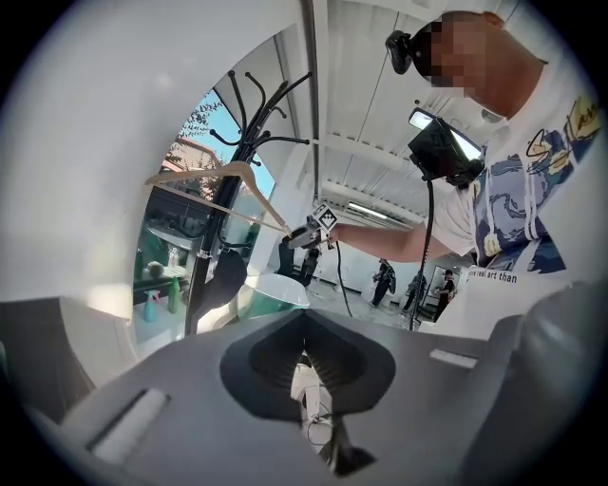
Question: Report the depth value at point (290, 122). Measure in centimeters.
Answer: I'd estimate 151.4 cm.

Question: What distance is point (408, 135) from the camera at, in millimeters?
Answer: 1408 mm, roughly.

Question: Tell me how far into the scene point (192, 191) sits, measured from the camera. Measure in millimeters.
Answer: I'd say 802 mm.

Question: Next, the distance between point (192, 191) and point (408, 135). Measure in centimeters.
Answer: Around 247.6 cm, point to point.

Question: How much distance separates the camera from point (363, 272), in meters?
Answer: That's 4.072 m.

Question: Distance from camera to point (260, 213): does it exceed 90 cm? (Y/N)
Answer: Y.

